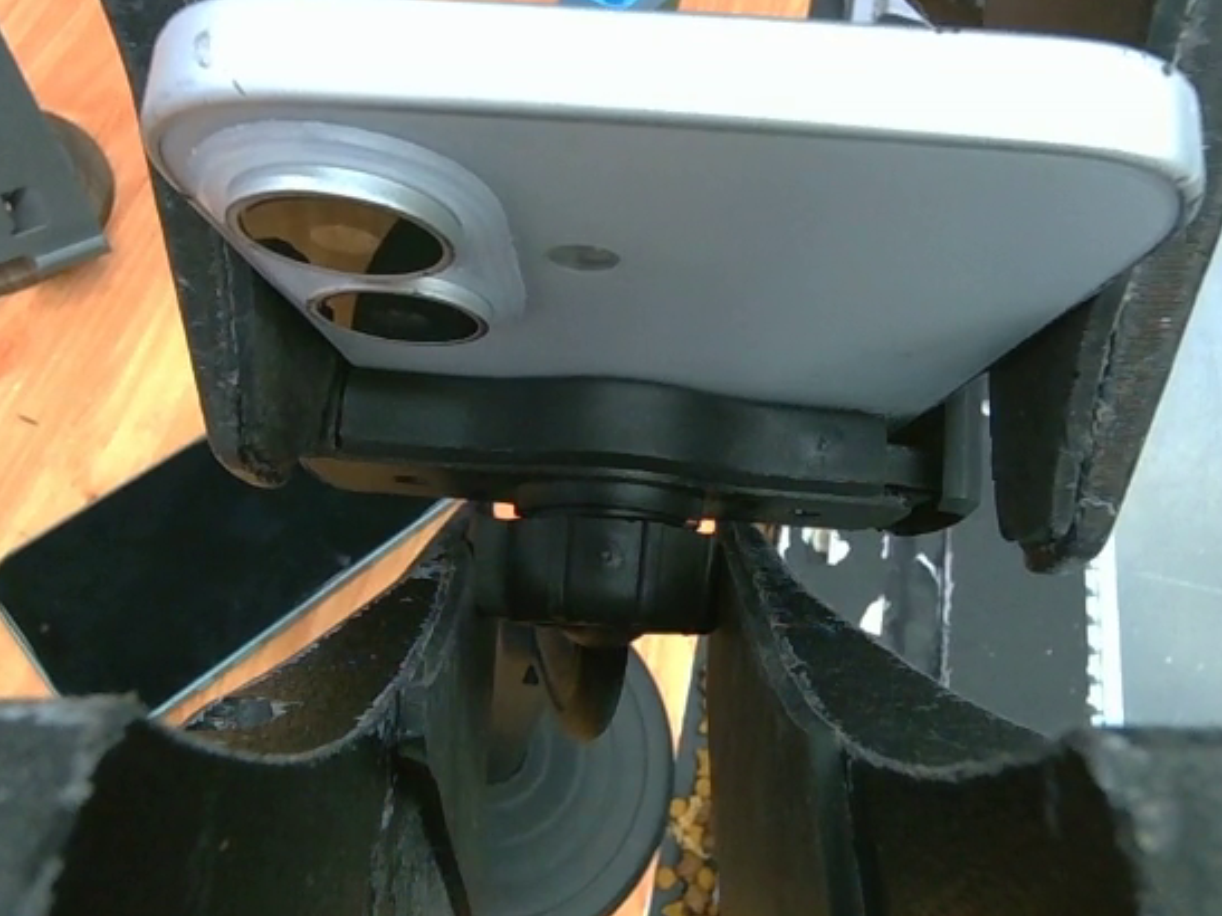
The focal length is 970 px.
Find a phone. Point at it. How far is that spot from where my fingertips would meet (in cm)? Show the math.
Where the fingertips would meet: pixel (607, 526), depth ≈ 14.9 cm
Phone: pixel (753, 208), depth ≈ 6.5 cm
Forward = object depth - fingertip depth = 6.5 - 14.9 = -8.4 cm
Right of the fingertips ≈ 1.1 cm
Down from the fingertips ≈ -3.1 cm
Straight-line distance = √(forward² + right² + down²) = √((-8.4)² + 1.1² + (-3.1)²) = 9.0 cm
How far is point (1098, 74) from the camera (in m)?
0.056
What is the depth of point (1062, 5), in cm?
9.0
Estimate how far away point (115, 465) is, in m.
0.325
